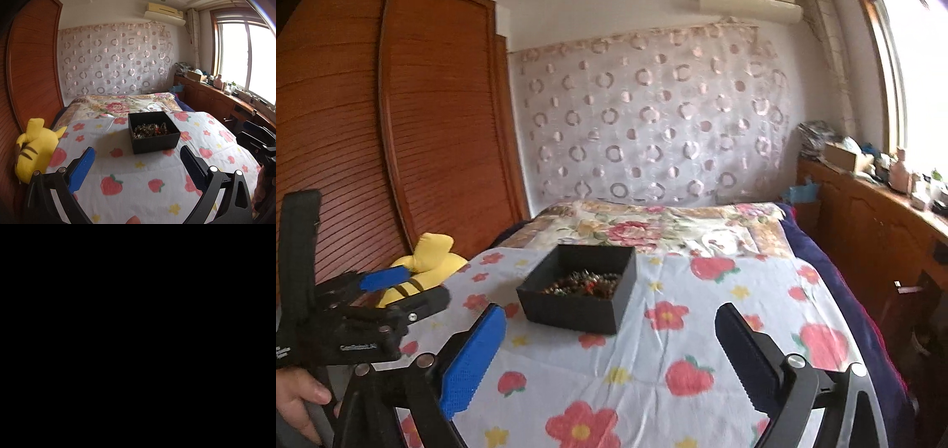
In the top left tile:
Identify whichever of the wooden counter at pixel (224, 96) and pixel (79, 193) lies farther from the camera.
The wooden counter at pixel (224, 96).
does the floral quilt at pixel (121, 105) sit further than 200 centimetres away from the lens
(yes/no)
No.
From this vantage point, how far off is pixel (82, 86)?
186.1 centimetres.
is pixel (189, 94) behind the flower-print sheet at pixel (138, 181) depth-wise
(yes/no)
Yes.
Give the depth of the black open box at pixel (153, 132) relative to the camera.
32.2 centimetres.
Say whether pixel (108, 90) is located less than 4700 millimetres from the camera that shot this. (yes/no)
Yes.
